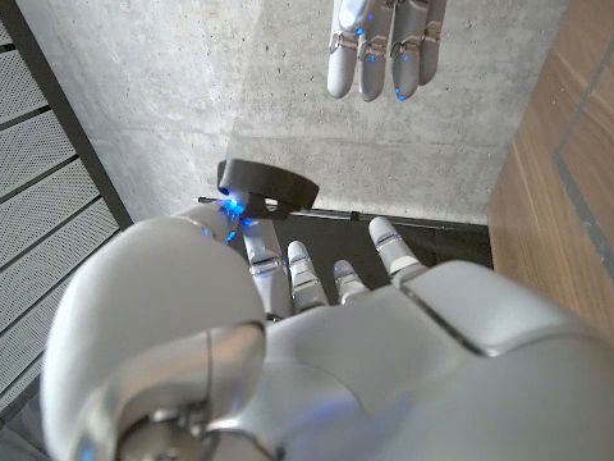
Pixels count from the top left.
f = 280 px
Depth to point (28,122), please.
Roughly 92.8 centimeters.

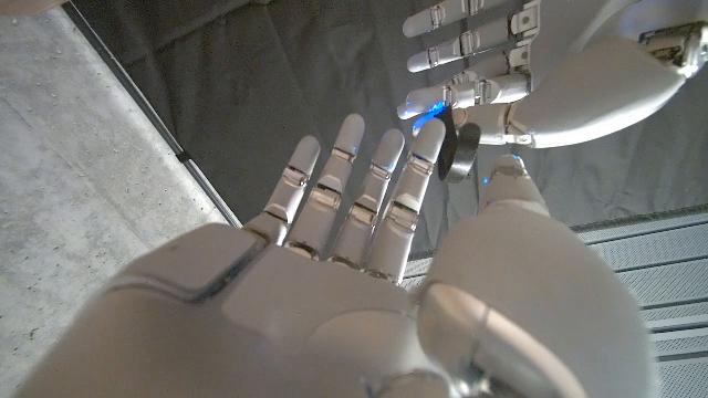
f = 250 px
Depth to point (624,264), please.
Roughly 124.6 centimeters.

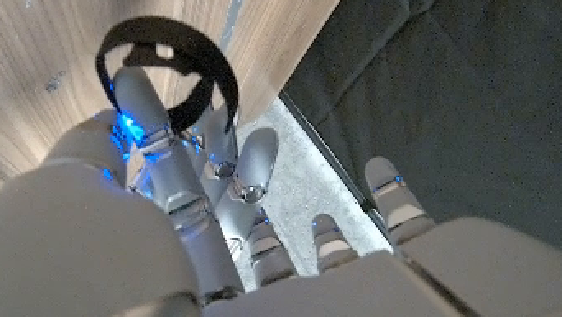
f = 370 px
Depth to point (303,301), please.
Roughly 6.9 centimeters.

